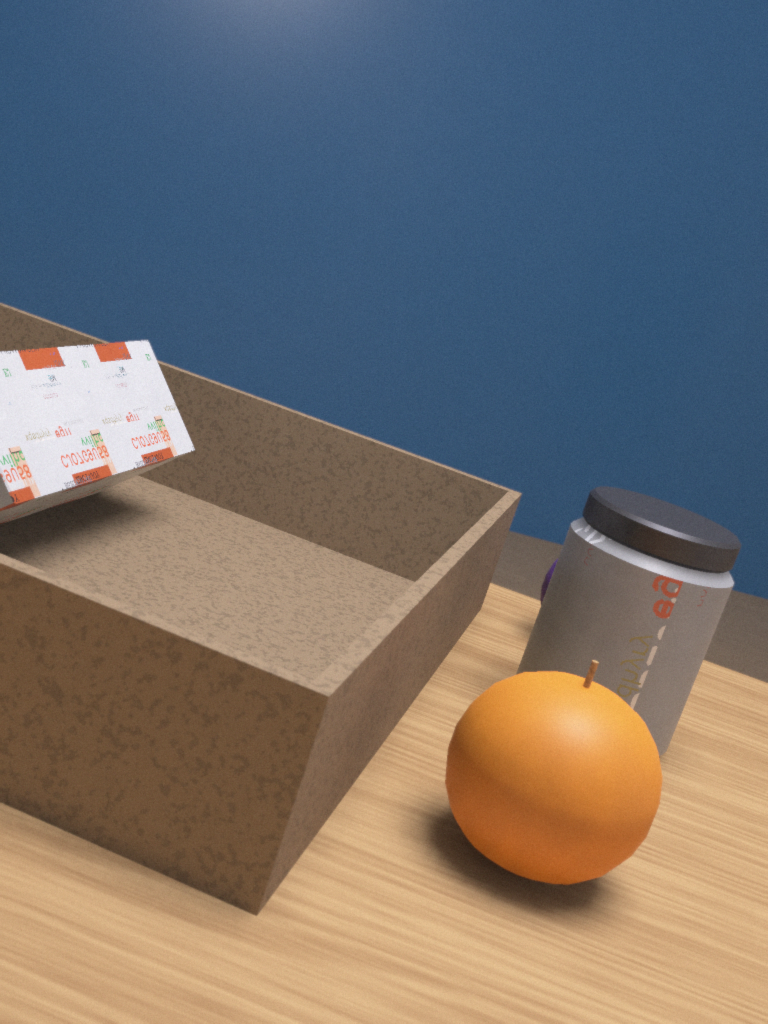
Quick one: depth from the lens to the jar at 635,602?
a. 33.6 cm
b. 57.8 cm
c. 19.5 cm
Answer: b
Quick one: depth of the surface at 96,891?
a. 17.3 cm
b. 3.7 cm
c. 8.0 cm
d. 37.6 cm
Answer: d
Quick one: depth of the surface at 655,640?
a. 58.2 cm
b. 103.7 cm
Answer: a
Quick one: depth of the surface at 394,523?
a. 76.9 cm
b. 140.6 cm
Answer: a
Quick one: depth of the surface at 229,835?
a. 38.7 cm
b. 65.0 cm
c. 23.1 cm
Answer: a
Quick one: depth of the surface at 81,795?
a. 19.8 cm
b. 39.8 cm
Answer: b
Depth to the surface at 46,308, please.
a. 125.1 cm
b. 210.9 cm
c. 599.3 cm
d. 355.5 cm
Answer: d
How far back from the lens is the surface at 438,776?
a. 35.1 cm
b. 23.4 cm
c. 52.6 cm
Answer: c
